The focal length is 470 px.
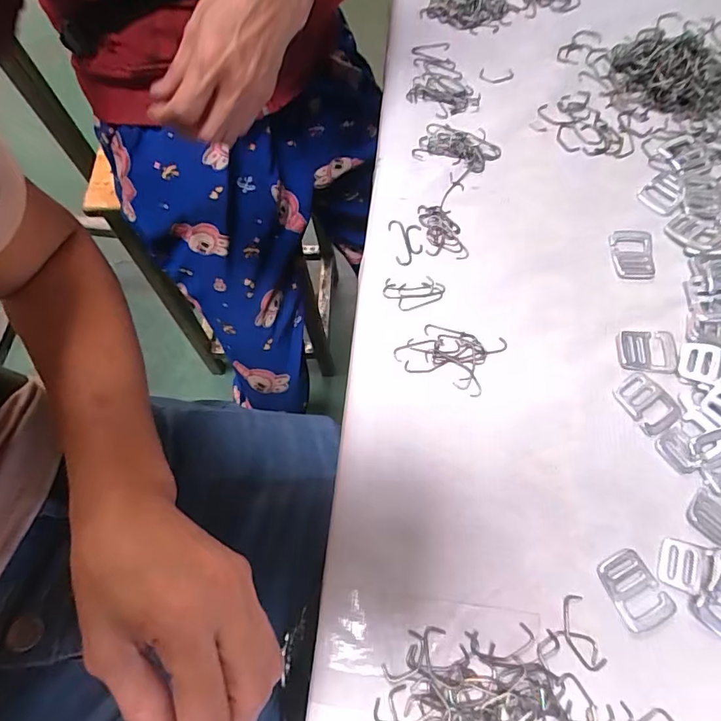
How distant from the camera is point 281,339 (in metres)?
0.631

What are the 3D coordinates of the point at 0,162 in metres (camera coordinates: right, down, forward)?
(-0.179, -0.098, 0.234)

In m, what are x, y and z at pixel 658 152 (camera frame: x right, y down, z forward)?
(0.288, -0.201, 0.454)

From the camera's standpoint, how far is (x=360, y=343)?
365mm

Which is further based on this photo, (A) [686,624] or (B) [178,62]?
(B) [178,62]

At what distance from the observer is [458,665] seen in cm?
29.1

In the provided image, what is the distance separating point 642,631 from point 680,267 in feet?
0.930

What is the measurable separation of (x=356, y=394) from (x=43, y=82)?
0.708 metres

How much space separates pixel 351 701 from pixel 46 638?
183 mm

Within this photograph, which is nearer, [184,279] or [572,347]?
[572,347]

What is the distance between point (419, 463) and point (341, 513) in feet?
0.213

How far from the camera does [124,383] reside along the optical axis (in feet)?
0.879

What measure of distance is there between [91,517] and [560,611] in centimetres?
28.2

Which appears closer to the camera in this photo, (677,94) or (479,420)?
(479,420)

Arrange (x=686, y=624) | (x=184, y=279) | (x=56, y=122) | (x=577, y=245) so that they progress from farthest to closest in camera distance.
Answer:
1. (x=56, y=122)
2. (x=184, y=279)
3. (x=577, y=245)
4. (x=686, y=624)

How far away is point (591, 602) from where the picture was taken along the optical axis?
0.996 ft

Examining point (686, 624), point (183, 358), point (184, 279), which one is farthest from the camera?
point (183, 358)

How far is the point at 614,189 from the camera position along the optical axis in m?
0.437

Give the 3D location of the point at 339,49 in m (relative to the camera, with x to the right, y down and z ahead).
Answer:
(-0.027, -0.395, 0.597)

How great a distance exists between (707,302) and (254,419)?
409 mm

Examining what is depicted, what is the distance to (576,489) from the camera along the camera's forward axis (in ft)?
1.089

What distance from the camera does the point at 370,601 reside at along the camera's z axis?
1.004 ft

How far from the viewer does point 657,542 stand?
1.041ft
